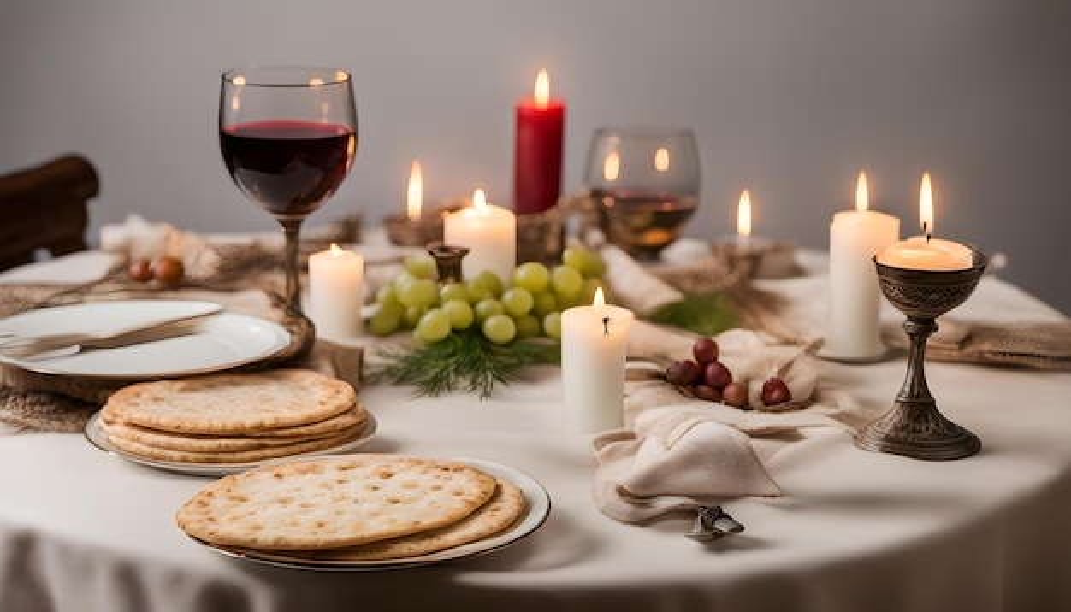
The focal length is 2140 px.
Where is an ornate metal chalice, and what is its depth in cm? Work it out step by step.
Location: (914, 395)
Edges: (914, 457), (931, 270)
Size in pixels = √((931 - 914)² + (457 - 270)²) = 188 px
True size ≈ 12.4 cm
Depth = focal length × true size / size in pixels = 2140 × 12.4 / 188 = 141.1 cm
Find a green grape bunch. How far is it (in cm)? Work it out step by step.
Location: (486, 300)
Edges: (368, 318), (604, 286)
Size in pixels = √((604 - 368)² + (318 - 286)²) = 238 px
True size ≈ 19.1 cm
Depth = focal length × true size / size in pixels = 2140 × 19.1 / 238 = 171.7 cm
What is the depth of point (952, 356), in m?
1.643
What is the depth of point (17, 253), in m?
2.184
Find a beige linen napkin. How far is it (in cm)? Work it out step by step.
Location: (705, 431)
Edges: (592, 482), (815, 370)
Size in pixels = √((815 - 592)² + (482 - 370)²) = 250 px
True size ≈ 16.1 cm
Depth = focal length × true size / size in pixels = 2140 × 16.1 / 250 = 137.8 cm
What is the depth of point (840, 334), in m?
1.664
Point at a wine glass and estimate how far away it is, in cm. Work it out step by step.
Location: (288, 144)
Edges: (284, 67), (296, 311)
Size in pixels = √((296 - 284)² + (311 - 67)²) = 244 px
True size ≈ 18.5 cm
Depth = focal length × true size / size in pixels = 2140 × 18.5 / 244 = 162.3 cm
